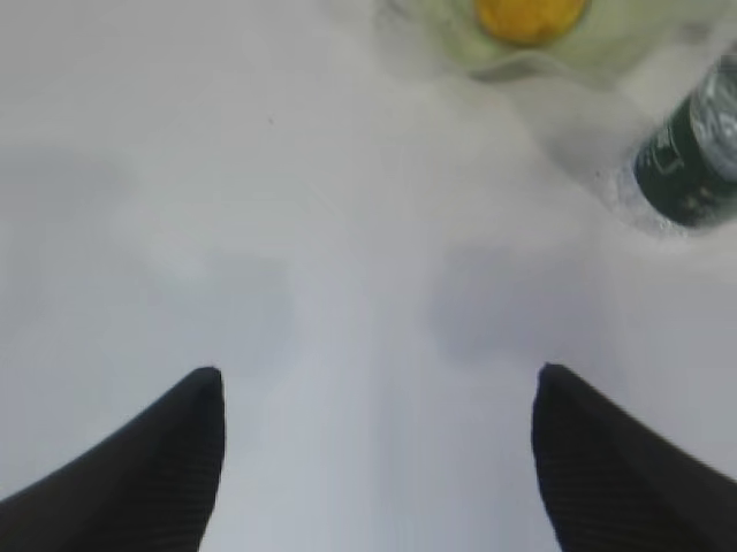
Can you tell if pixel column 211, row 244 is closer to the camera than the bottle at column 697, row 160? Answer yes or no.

No.

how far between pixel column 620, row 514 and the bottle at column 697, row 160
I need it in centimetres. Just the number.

21

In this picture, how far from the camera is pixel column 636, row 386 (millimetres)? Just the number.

286

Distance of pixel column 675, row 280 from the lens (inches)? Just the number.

12

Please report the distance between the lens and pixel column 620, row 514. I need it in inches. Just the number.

3

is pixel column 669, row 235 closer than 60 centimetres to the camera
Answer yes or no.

Yes.

